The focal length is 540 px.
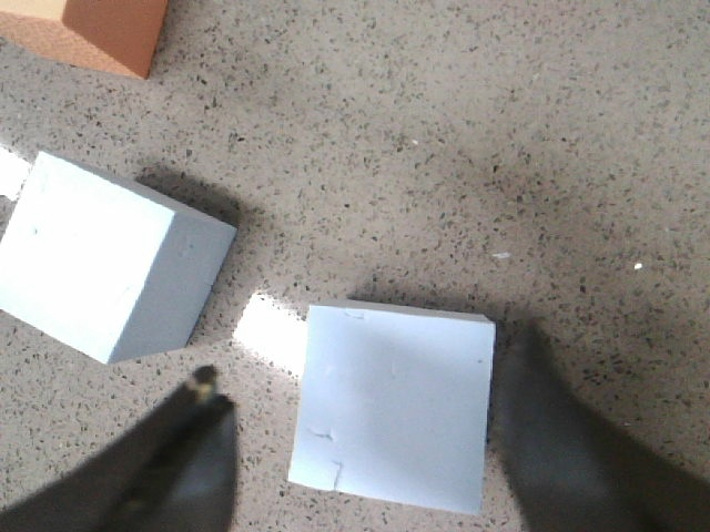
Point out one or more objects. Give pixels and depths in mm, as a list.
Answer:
- smooth block (101,255): 195 mm

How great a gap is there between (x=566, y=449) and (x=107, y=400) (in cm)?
22.8

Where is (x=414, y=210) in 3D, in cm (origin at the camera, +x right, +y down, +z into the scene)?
(2.7, -1.9, 23.7)

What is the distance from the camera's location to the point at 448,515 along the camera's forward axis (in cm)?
22.6

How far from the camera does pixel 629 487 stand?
0.223ft

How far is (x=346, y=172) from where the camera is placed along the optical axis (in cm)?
24.3

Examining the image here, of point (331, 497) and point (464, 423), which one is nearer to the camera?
point (464, 423)

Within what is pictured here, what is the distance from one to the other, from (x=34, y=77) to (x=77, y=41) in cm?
6.6

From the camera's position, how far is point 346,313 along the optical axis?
0.177 metres

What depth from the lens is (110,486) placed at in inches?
2.85

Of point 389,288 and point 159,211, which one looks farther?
point 389,288

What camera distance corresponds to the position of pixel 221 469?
0.351 feet

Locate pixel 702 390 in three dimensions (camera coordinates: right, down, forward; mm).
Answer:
(137, 54, 215)

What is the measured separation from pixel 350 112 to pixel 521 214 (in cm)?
8.7

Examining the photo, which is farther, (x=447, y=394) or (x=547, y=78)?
(x=547, y=78)

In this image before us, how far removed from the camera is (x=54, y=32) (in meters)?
0.216

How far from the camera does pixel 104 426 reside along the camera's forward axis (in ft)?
0.828
